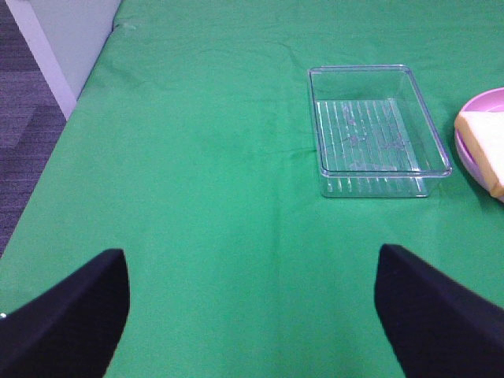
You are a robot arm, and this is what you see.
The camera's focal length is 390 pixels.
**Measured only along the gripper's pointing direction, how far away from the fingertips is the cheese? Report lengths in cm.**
around 31.8 centimeters

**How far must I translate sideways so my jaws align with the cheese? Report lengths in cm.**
26.0 centimeters to the right

